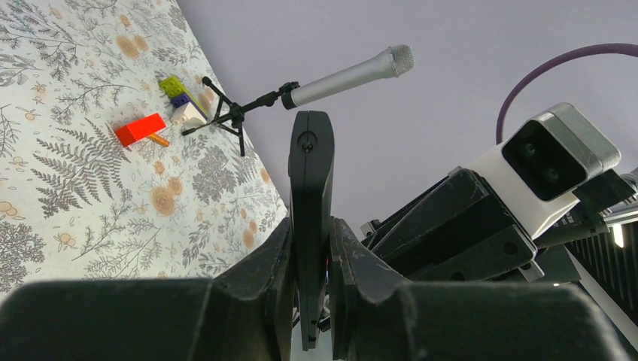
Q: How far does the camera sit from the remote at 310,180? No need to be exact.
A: Roughly 92 millimetres.
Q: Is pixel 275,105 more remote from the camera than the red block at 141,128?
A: Yes
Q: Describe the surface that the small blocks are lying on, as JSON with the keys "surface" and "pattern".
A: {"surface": "light-coloured covered tabletop", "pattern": "ferns, leafy sprigs and flowers"}
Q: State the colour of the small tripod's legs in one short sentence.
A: The tripod's legs are black.
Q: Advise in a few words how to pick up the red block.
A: Grip it gently by opposite sides.
